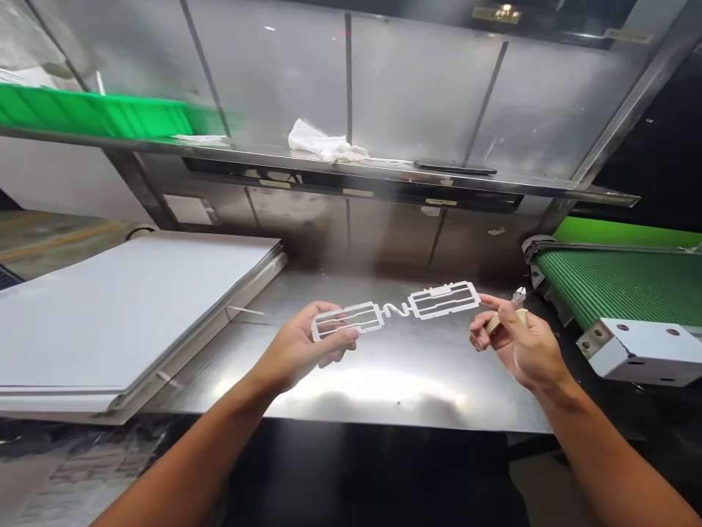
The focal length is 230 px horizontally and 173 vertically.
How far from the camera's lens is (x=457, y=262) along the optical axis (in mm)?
674

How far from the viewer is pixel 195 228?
0.83 m

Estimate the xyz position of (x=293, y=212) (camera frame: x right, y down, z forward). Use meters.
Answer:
(-0.147, -0.186, 0.690)

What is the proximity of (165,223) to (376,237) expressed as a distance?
2.036ft

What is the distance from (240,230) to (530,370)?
817 millimetres

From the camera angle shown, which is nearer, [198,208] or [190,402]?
[190,402]

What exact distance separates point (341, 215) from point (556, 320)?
687 millimetres

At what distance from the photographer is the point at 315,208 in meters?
0.67

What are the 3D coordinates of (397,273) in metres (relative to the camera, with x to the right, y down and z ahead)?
(0.157, 0.043, 0.763)

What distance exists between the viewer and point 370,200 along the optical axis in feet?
2.00

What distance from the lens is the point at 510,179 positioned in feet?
1.55

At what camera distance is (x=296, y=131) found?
51.2 cm

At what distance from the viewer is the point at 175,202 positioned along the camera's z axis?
0.75 meters

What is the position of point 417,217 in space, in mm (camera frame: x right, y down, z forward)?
(180, -168, 609)

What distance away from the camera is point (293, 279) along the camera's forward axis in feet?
2.45

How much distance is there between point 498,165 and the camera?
0.47 m

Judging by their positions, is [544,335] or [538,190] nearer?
[544,335]

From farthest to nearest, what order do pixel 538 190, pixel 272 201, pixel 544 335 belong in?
1. pixel 272 201
2. pixel 538 190
3. pixel 544 335

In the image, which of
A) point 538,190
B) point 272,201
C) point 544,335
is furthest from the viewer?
point 272,201

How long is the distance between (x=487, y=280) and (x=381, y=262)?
0.35 meters

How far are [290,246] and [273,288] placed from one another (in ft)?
0.63

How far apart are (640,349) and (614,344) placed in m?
0.02
